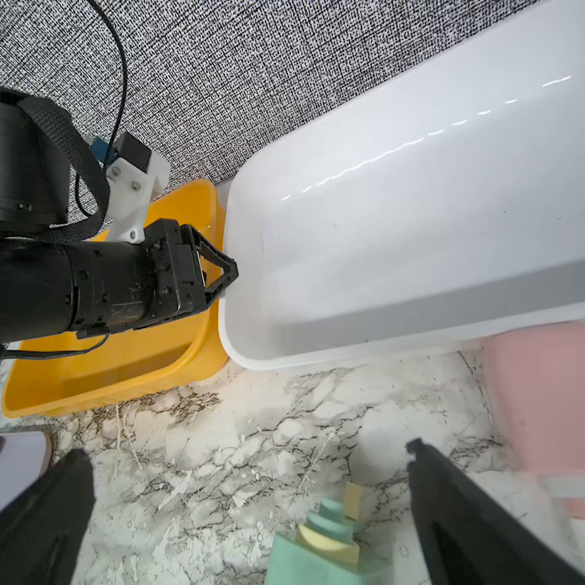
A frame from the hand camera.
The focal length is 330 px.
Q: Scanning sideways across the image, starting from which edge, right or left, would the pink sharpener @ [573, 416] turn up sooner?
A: right
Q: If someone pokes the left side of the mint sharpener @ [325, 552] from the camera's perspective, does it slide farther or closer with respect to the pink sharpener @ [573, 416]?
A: closer
